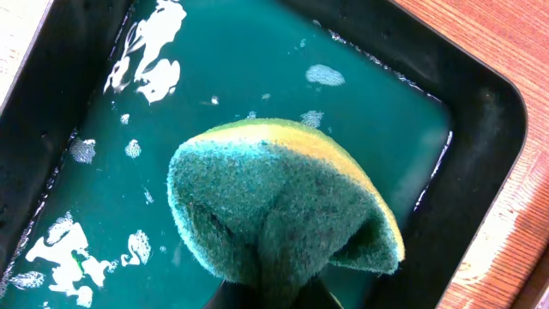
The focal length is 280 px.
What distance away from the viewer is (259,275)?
0.222 feet

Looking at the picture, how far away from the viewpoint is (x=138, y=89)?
129 mm

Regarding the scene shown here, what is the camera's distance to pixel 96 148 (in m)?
0.129

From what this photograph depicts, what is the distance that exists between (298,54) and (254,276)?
108mm

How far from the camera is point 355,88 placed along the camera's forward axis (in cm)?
14.5

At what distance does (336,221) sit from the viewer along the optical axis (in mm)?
73

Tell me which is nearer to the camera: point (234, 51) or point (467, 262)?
point (234, 51)

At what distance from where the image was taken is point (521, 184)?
0.581 feet

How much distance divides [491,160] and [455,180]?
1.8cm

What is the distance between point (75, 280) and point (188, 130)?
0.302ft

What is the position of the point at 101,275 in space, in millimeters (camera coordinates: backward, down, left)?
(-137, 59, 86)

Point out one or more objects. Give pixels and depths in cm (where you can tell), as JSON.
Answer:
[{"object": "sponge", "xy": [274, 207]}, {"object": "basin", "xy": [480, 112], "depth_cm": 13.4}]

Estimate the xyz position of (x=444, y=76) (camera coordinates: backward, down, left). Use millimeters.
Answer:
(-131, -37, -81)

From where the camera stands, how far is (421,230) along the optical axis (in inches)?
5.85

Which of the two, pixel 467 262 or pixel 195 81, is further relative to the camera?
pixel 467 262

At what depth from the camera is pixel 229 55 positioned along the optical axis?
13.4 cm

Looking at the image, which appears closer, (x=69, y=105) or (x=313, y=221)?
(x=313, y=221)

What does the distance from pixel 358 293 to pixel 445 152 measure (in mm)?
94
